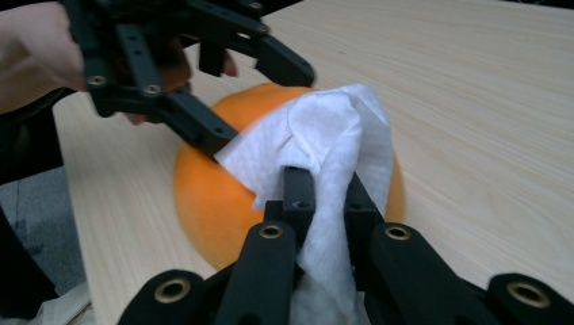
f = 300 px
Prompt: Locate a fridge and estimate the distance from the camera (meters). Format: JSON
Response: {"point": null, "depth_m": null}

Prompt: Let me know whether the spot at pixel (56, 215) is farther from the camera than 2.4 meters. Format: JSON
Response: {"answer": false}

Prompt: I'd like the distance from the camera to the spot at pixel (183, 81). (Unit: meters) Format: JSON
Response: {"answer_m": 0.195}

